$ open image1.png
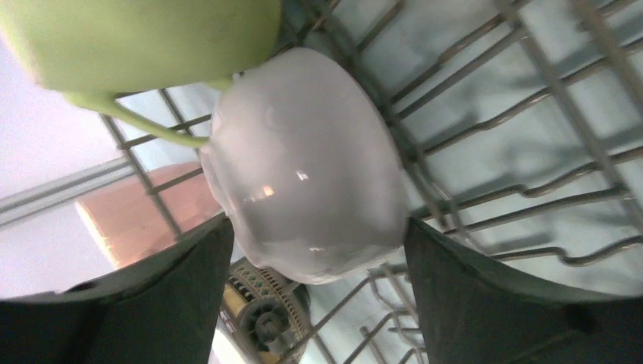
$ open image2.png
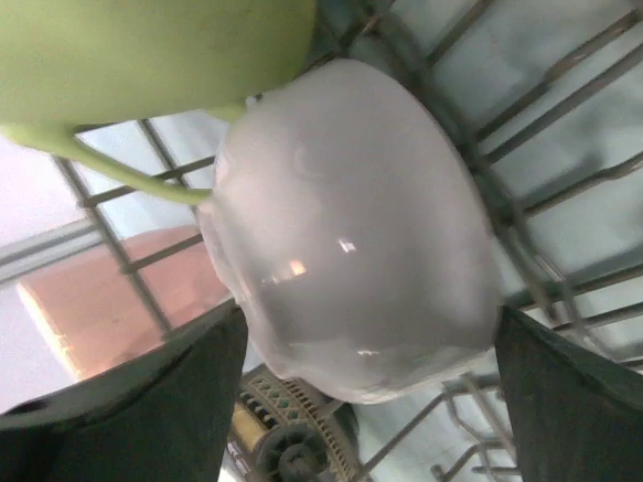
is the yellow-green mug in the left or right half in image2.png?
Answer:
left
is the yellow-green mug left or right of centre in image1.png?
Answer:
left
